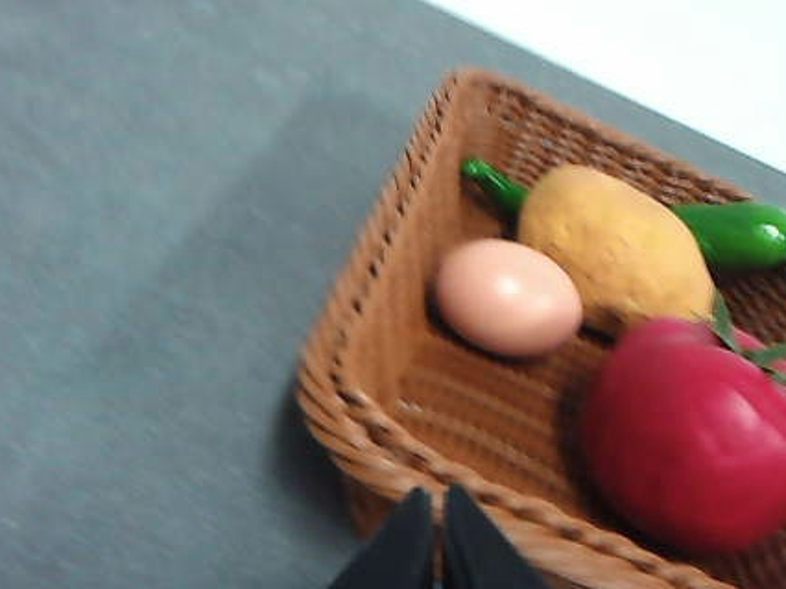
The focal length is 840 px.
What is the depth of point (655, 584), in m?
0.204
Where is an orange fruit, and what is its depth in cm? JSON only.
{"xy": [617, 242], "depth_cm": 34.2}
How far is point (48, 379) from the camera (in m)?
0.252
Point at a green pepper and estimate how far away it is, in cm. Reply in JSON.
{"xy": [735, 231], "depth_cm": 39.5}
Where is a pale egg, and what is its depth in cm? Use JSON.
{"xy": [508, 294], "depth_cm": 31.0}
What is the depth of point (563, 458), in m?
0.306
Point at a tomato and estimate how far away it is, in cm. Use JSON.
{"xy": [703, 440], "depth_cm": 24.6}
